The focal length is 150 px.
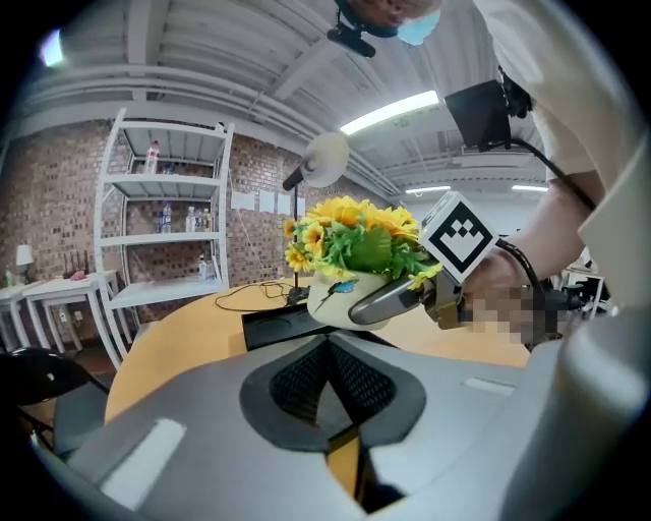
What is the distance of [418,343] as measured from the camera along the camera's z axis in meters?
0.29

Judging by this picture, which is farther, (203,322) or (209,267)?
(209,267)

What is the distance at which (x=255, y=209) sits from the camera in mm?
1796

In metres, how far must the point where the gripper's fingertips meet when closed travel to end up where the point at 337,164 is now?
0.42

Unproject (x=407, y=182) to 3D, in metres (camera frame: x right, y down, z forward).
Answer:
(2.592, -2.496, 4.310)

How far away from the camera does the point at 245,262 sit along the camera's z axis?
1769 millimetres

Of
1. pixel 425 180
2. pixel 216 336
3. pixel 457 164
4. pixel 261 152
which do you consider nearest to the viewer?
pixel 216 336

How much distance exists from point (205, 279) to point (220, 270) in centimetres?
54.6

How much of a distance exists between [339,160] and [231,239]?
169.6 cm

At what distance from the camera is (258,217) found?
6.025 feet

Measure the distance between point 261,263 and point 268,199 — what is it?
846mm

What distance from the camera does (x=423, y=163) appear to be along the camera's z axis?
2498mm

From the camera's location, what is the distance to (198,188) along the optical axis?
996 mm

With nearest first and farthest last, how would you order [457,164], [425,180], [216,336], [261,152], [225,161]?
[216,336], [225,161], [261,152], [457,164], [425,180]

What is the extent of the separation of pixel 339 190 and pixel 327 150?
2796mm

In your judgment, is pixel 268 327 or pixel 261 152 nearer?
pixel 268 327

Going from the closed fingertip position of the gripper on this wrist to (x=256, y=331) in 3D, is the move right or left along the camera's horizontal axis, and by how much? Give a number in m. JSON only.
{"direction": "left", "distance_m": 0.156}

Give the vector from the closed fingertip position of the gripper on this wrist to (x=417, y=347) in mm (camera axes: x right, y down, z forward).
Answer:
(189, 137, 168)

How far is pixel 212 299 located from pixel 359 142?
3.04 metres

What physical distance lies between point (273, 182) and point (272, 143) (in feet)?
1.95

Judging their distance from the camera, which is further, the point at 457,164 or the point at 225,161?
the point at 457,164

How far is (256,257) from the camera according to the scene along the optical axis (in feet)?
6.15

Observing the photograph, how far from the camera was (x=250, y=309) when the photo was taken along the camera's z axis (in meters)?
0.44

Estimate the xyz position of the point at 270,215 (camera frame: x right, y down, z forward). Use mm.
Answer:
(-760, -603, 1948)

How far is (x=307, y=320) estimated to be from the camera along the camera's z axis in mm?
353

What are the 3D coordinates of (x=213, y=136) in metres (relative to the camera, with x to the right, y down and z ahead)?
(-0.904, -0.982, 0.855)

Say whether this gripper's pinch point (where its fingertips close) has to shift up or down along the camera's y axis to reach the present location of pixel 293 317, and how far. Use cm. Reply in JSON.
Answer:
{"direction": "down", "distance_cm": 8.9}
